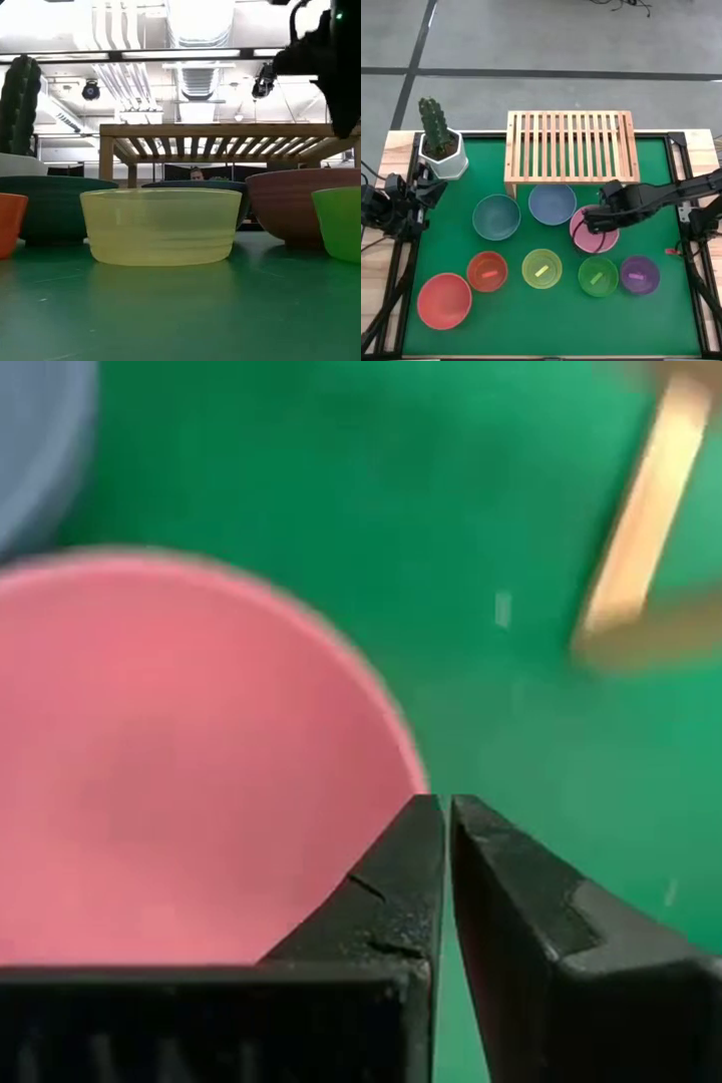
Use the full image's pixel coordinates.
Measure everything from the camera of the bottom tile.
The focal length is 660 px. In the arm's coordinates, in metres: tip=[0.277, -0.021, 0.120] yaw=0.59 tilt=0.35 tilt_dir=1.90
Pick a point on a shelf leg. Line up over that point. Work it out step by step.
Shelf leg: at (648, 502)
Where the gripper would land: (412, 785)
Error right in the picture ~ 0.101 m
Error up in the picture ~ 0.101 m
Picture right, in the arm's axes = (cos(yaw), sin(yaw)) = (cos(0.59), sin(0.59)) = (0.831, 0.556)
Picture up, in the arm's axes = (-sin(yaw), cos(yaw)) = (-0.556, 0.831)
Move = error right * picture right + error up * picture up = 0.101 * (0.831, 0.556) + 0.101 * (-0.556, 0.831) = (0.028, 0.140) m
New position = tip + move = (0.277, -0.021) + (0.028, 0.140) = (0.305, 0.119) m
Distance to move = sqrt(0.028**2 + 0.140**2) = 0.143 m
Lined up to begin with (within 0.02 m)? 0.143 >= 0.02, so no
